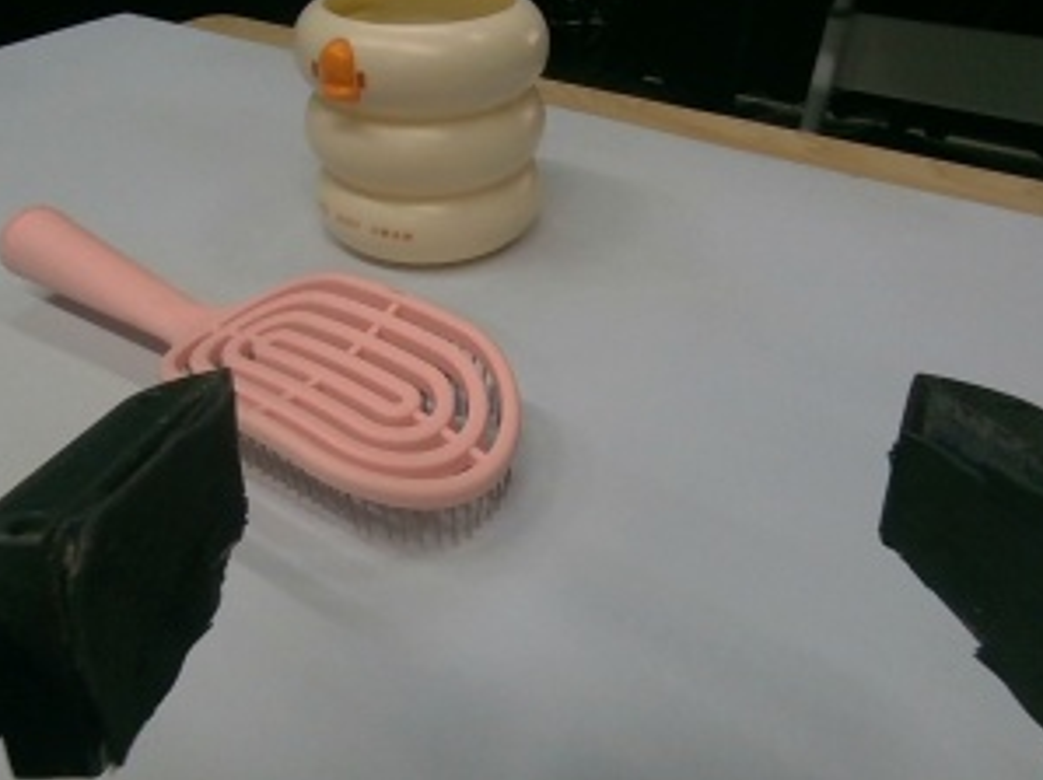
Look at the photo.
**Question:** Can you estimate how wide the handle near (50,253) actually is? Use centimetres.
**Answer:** 2.3 cm

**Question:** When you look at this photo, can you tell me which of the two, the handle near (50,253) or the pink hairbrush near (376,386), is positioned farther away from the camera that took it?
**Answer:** the handle

